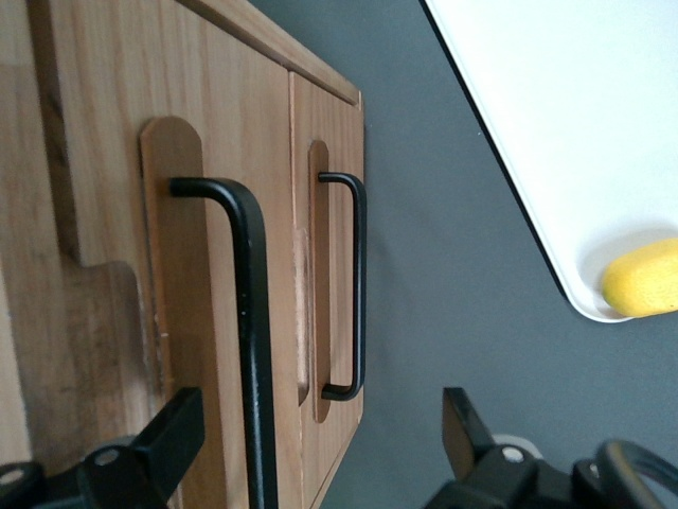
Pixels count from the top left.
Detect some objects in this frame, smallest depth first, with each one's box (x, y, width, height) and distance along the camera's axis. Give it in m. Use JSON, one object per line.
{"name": "wooden cabinet", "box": [0, 0, 362, 509], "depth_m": 0.122}
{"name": "yellow lemon", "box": [602, 239, 76, 78], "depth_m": 0.308}
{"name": "white tray", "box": [426, 0, 252, 322], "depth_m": 0.336}

